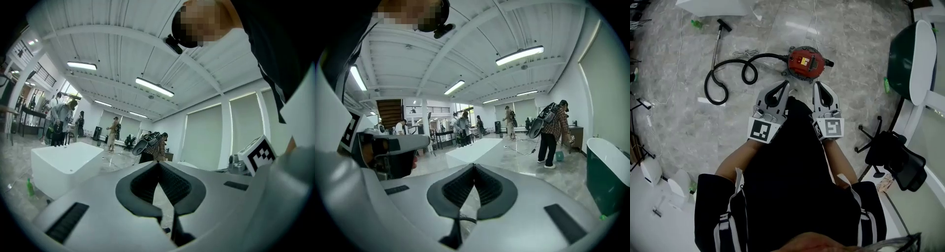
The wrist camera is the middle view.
Question: Roughly how far is the surface at (520,117) from the surface at (480,63) in the actual scene (centimeters)? No need to be exact.
Answer: 440 cm

Question: Roughly how far is the surface at (411,74) from the surface at (427,158) in the actual scene (centimeters)? No need to be exact.
Answer: 310 cm

Question: Roughly how far is the surface at (463,106) from the surface at (456,105) in the actual scene (centimeters)? No need to be exact.
Answer: 58 cm

Question: Depth estimate for the surface at (480,63), please. Give it in centimeters. No need to be exact.
Answer: 184 cm

Question: Need depth of the surface at (411,74) from the camera. Give it in centimeters. No need to be exact.
Answer: 168 cm

Question: the surface at (491,69) or the surface at (427,158) nearer to camera
Answer: The surface at (491,69)

